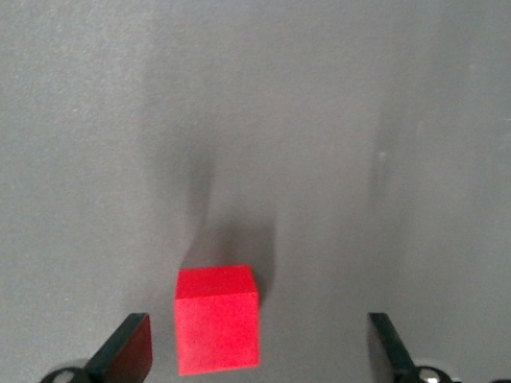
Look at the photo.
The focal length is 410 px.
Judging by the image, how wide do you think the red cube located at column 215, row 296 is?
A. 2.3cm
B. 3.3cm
B
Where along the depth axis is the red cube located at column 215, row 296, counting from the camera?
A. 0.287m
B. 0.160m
B
